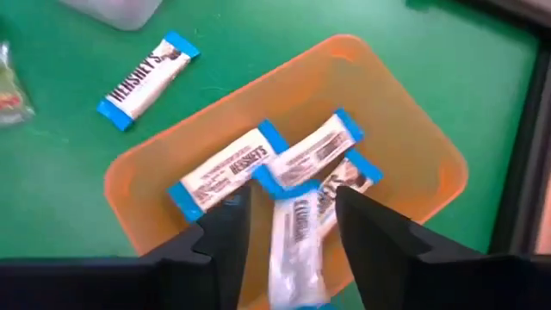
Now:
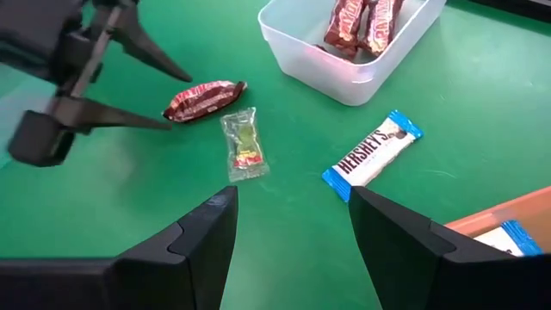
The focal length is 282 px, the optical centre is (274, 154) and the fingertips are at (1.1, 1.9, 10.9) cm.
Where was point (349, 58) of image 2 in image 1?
out of view
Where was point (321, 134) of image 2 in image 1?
[95, 64]
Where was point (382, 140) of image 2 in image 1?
[156, 63]
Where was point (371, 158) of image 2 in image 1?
[144, 82]
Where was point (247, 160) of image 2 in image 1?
[2, 103]
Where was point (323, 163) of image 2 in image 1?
[98, 94]
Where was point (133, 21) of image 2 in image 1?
out of view
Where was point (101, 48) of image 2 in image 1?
out of view
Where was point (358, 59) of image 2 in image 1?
out of view
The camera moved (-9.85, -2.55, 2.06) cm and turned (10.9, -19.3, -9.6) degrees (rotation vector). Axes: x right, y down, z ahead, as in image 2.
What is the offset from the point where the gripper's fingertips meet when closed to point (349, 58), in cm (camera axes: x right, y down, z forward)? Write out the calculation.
Same point in image 1: out of view, so can't triangulate
Depth ≈ 29.8 cm
Right of the camera = (x − centre x) × depth / focal length = (349 − 274) × 29.8 / 282 = 7.9 cm
Down from the camera = (y − centre y) × depth / focal length = (58 − 154) × 29.8 / 282 = -10.1 cm
Offset = (right, down, depth) − fingertips = (7.9, -10.1, 29.8) − (1.1, 1.9, 10.9) = (6.8, -12.0, 18.9) cm
Between the fingers? no
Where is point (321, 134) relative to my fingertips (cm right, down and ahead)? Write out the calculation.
Same point in image 1: (95, 64)
Lens distortion: small
Without the rotation = (95, 64) rotated by (-10.9, 19.3, 9.6) degrees = (223, 112)
Disparity in x = 223 − 321 = -98 px
Pixels from centre = 223 − 274 = -51 px
Depth = (focal length × move right − pixels from centre × move ahead) / disparity = (282 × (-9.85) − (-51) × 2.06) / (-98) = (-2777.7 − (-105.06)) / (-98) = -2672.64 / (-98) = 27.3 cm
Right of the camera = (x − centre x) × depth / focal length = (321 − 274) × 27.3 / 282 = 4.6 cm
Down from the camera = (y − centre y) × depth / focal length = (134 − 154) × 27.3 / 282 = -1.9 cm
Offset = (right, down, depth) − fingertips = (4.6, -1.9, 27.3) − (1.1, 1.9, 10.9) = (3.5, -3.8, 16.4) cm
Between the fingers? no
